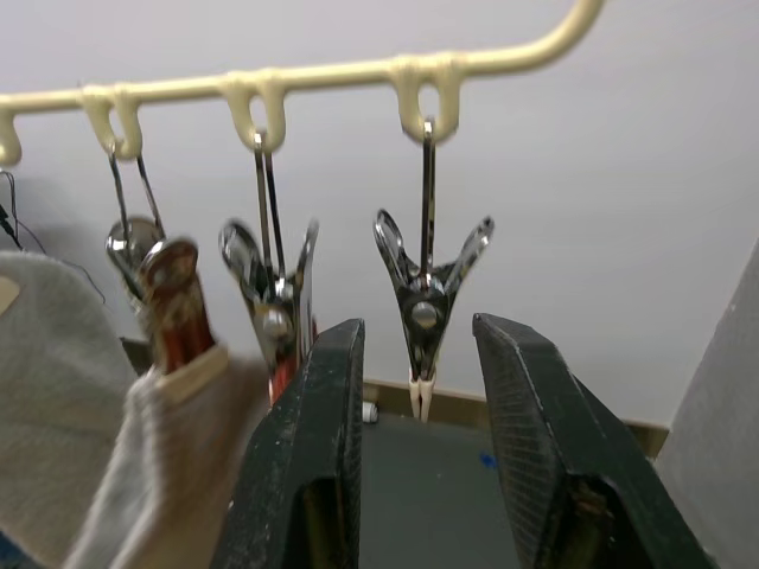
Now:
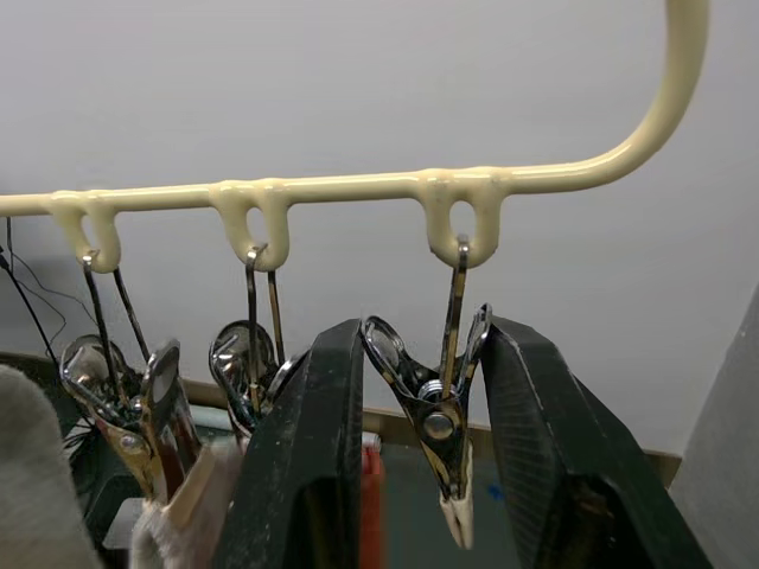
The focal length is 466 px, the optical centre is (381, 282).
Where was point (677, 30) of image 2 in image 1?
out of view
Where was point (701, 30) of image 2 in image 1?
out of view
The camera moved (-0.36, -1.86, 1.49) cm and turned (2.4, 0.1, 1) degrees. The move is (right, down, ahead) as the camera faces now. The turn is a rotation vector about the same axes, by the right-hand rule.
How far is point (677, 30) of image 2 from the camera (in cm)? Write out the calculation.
Same point in image 1: out of view, so can't triangulate
Estimated depth ≈ 7.3 cm
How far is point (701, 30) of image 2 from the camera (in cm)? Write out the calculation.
Same point in image 1: out of view, so can't triangulate
Estimated depth ≈ 7.2 cm
